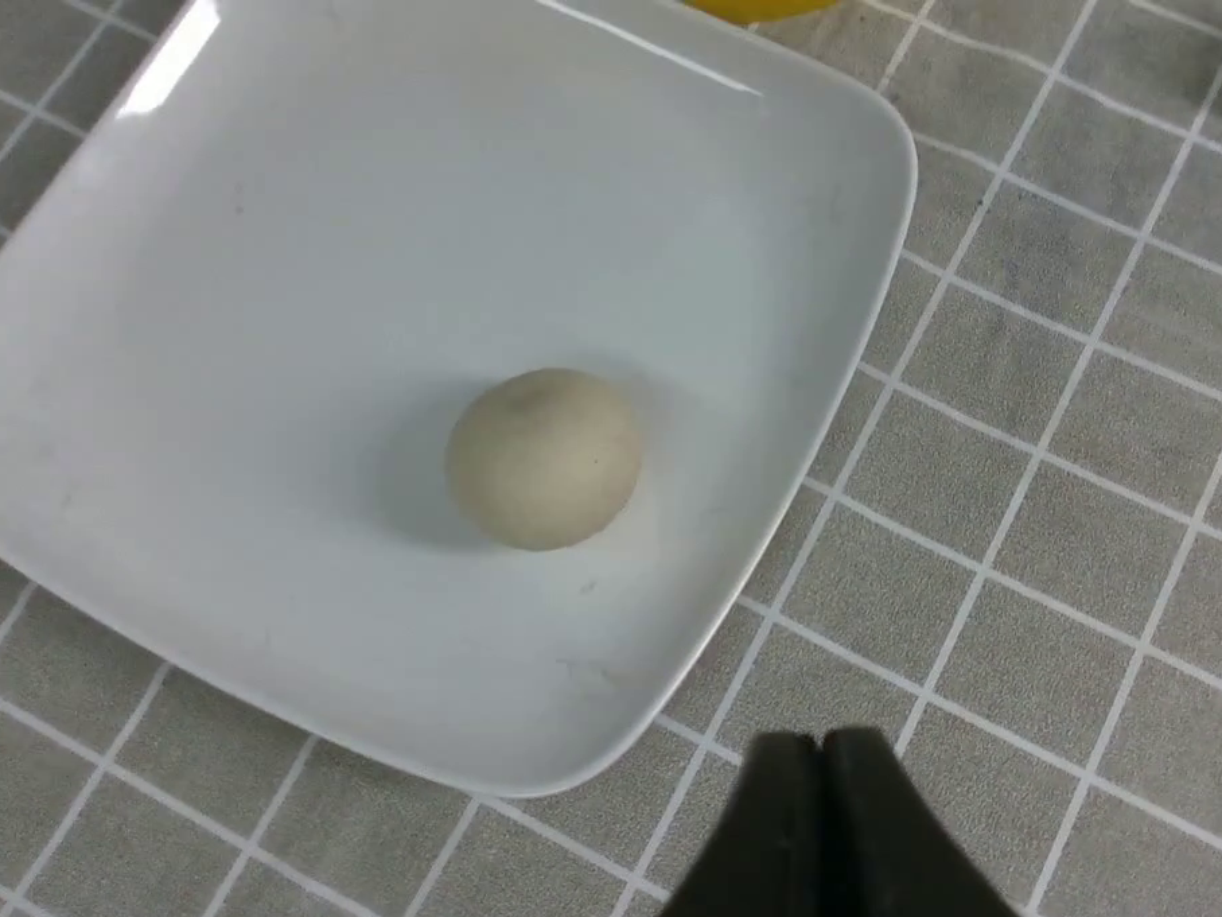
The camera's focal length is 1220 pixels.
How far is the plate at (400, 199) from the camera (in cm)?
36.6
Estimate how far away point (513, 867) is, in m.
0.326
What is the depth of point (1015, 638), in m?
0.345
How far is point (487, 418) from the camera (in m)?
0.315
